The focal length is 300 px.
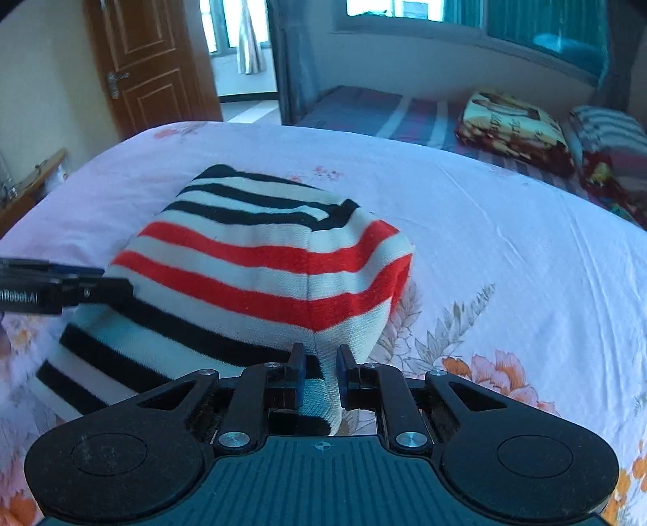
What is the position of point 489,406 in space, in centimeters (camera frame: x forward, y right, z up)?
(6.8, 4.6, -3.5)

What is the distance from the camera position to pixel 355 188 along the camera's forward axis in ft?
0.972

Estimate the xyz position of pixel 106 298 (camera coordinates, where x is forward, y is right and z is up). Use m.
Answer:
(0.148, -0.132, -0.012)

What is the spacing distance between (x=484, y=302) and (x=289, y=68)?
1.710 m

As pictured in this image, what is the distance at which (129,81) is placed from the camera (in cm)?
127.8

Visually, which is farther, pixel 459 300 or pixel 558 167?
pixel 558 167

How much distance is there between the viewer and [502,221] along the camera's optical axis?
25.1 cm

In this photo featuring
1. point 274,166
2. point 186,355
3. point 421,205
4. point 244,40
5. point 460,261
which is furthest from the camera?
point 244,40

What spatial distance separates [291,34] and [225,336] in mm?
1752

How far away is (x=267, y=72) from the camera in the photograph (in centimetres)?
273.3

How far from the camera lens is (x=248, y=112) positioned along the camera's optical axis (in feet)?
9.208

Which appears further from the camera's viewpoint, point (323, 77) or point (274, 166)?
point (323, 77)

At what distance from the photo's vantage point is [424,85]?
132.1 centimetres

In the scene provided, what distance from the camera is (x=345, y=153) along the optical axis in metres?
0.355

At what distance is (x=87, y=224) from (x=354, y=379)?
1.256 feet

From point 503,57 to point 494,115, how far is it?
0.608 metres

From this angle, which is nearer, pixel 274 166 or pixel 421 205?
pixel 421 205

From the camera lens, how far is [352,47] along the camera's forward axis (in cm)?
130.4

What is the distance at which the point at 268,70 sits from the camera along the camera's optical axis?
271.9 centimetres

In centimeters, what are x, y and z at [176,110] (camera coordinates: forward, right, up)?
(169.8, -103.3, 119.4)

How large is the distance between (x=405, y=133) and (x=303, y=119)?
18.12 inches

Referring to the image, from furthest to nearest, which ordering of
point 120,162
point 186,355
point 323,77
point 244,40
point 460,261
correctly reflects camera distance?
point 244,40
point 323,77
point 120,162
point 460,261
point 186,355
